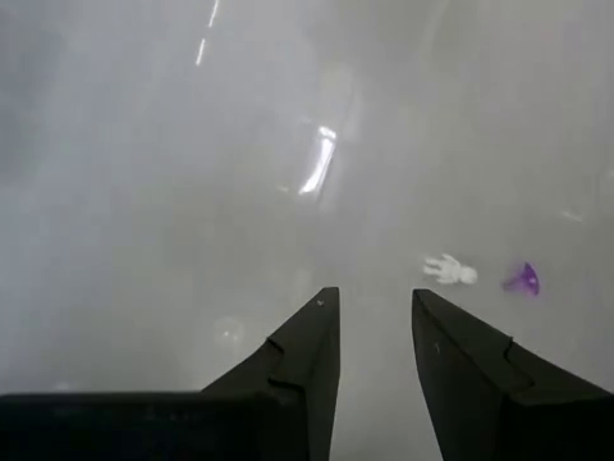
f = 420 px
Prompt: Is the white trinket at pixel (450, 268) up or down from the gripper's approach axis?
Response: It's down.

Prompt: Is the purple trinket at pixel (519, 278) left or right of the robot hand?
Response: right

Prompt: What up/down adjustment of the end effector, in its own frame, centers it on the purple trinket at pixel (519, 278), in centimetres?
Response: It's 7.2 centimetres down in the gripper's frame.

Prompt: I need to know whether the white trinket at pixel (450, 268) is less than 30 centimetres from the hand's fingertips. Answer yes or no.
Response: yes

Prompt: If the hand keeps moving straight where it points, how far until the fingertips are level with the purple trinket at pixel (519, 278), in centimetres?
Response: About 16.5 centimetres along the axis.

